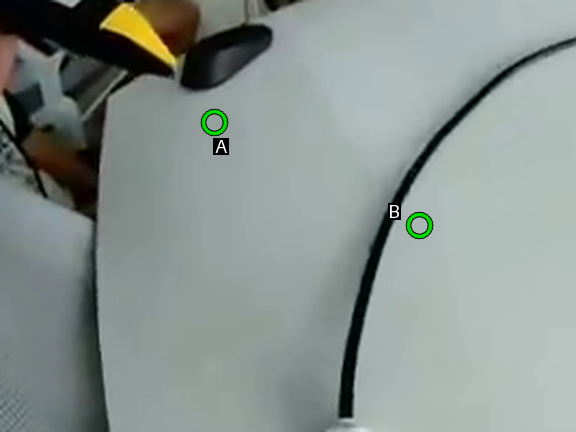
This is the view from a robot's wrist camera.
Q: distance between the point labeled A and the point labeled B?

Approximately 20.6 cm.

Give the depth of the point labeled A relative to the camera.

The point labeled A sits about 37.3 cm away.

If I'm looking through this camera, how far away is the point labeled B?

Approximately 23.9 cm.

